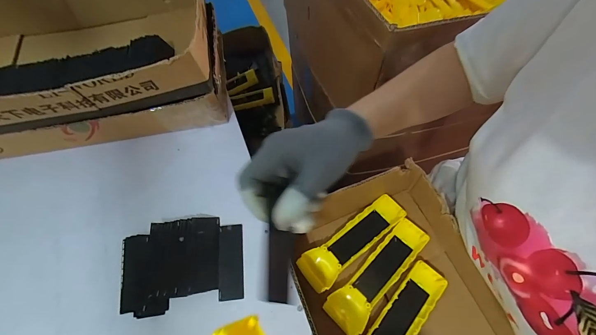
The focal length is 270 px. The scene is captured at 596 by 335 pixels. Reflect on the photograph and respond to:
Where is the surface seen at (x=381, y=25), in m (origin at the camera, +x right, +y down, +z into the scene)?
(0.114, -0.194, 0.375)

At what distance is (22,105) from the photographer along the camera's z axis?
0.32 meters

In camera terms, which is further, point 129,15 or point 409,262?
point 129,15

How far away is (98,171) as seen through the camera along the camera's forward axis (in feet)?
1.40

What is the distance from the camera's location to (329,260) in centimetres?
37.1

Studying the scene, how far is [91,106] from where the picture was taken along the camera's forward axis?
0.35 m

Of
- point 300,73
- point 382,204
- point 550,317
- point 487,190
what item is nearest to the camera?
point 550,317

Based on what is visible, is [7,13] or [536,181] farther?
[7,13]

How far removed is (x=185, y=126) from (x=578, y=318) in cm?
47.2

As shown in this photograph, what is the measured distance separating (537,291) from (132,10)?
0.63m

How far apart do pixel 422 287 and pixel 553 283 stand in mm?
176

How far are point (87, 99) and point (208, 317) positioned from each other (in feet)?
1.00

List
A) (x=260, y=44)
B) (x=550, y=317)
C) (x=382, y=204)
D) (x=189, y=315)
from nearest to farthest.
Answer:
1. (x=550, y=317)
2. (x=189, y=315)
3. (x=382, y=204)
4. (x=260, y=44)

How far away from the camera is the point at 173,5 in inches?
18.37

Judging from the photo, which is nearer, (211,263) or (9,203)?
(211,263)

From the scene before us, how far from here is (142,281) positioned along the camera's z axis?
334mm

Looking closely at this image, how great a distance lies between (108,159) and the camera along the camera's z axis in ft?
1.43

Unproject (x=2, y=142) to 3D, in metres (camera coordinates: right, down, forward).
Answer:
(-0.424, -0.036, 0.394)

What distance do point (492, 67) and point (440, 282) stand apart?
258 mm

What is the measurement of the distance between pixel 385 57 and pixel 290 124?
26.5 cm

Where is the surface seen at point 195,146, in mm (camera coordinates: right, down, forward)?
(-166, -34, 444)

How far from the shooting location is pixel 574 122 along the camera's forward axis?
0.18 meters

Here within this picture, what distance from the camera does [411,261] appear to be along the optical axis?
1.171 feet
